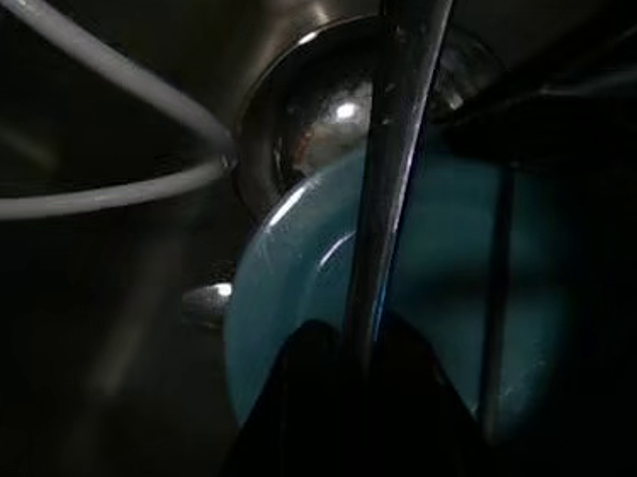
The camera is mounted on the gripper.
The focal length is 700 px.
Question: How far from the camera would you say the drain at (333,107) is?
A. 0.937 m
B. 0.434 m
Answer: B.

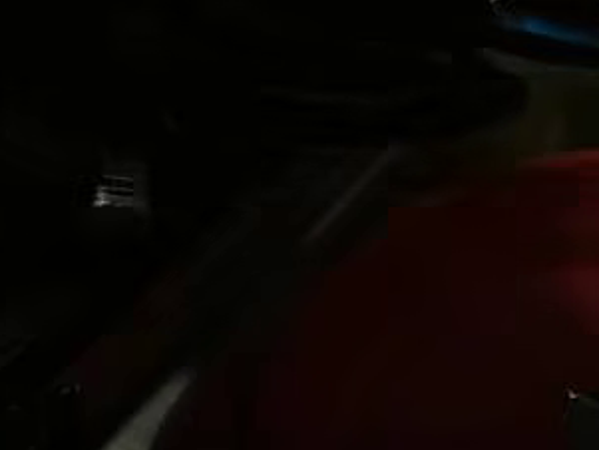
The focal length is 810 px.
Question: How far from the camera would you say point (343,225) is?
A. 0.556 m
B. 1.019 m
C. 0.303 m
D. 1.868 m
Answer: C.

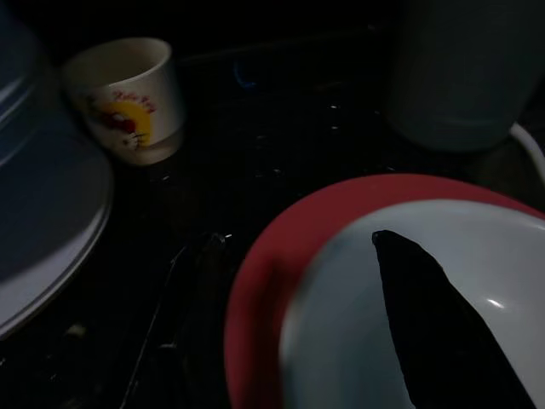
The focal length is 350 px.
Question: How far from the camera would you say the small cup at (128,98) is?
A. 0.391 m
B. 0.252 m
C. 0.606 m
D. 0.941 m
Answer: B.

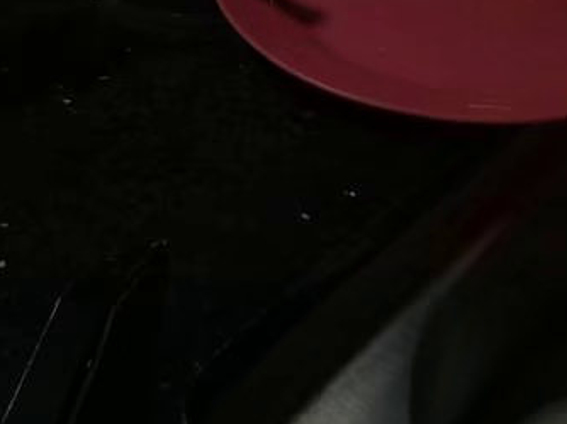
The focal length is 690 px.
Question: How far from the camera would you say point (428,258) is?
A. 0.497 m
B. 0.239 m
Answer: B.

